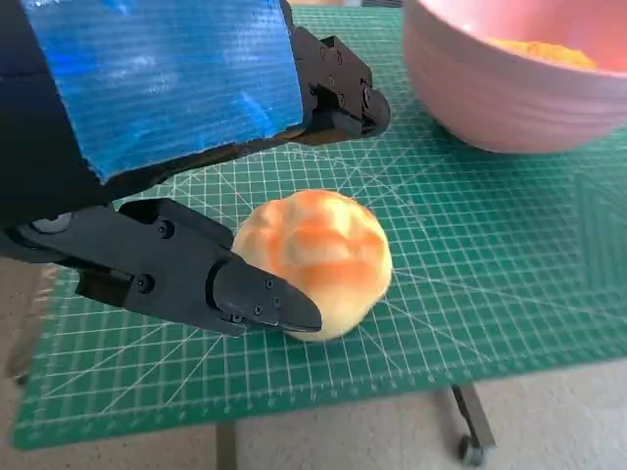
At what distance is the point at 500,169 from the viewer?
0.290 m

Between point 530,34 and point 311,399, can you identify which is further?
point 530,34

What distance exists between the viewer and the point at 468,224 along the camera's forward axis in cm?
25.0

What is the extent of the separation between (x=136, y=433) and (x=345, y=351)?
3.78 inches

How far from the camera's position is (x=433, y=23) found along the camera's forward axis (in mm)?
220

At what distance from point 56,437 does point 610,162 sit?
0.408 meters

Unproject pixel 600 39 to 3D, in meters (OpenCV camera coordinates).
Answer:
(0.229, -0.157, 0.302)

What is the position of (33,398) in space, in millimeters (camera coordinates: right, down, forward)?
(-116, 67, 158)

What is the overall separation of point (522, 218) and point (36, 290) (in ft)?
0.951

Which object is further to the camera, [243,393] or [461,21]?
[461,21]

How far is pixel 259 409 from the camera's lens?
165mm

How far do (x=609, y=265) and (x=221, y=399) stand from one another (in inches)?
9.65

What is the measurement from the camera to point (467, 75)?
0.711 feet

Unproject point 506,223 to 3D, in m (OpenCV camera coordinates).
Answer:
(0.130, -0.009, 0.254)

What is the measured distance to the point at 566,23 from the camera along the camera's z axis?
0.317 meters

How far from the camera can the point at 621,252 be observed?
9.81 inches

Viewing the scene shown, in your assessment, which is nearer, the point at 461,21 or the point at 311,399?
the point at 311,399

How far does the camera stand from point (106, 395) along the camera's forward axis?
6.37 inches

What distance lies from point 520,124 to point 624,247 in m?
0.117

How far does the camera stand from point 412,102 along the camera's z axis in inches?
13.19

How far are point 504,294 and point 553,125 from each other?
0.099 meters
